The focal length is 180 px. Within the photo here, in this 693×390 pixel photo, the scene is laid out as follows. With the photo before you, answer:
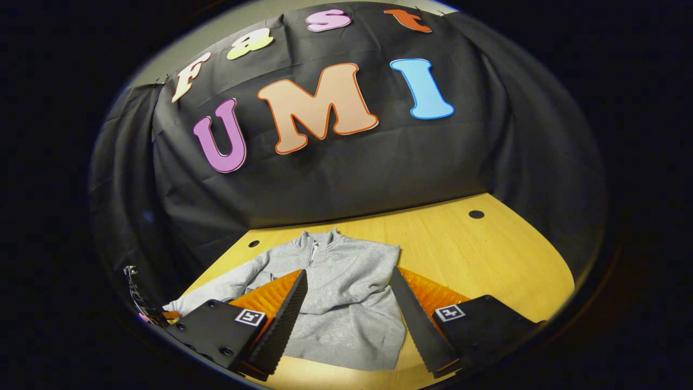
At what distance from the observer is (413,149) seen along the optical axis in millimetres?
534

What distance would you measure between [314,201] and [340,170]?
160mm

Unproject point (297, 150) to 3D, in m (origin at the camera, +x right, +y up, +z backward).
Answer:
(-0.166, 0.195, -0.571)

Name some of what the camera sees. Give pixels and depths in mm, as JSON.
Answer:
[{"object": "grey garment", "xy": [346, 292], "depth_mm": 269}]

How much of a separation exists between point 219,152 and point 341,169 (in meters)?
0.521

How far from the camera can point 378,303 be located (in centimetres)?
25.2

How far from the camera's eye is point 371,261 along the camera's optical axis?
0.346m

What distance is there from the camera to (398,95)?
48.8 centimetres

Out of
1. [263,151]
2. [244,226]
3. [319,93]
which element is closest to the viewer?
[319,93]

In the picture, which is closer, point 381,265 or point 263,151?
point 381,265

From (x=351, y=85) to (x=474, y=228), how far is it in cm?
62.9

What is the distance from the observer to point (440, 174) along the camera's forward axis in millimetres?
543

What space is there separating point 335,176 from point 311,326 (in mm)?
500

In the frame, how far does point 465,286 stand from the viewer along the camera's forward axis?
0.734 feet

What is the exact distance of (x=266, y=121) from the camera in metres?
0.530

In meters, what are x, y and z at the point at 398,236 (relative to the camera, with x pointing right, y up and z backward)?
(0.144, -0.112, -0.456)

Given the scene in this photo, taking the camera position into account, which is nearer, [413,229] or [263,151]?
[413,229]

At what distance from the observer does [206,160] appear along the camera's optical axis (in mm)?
571
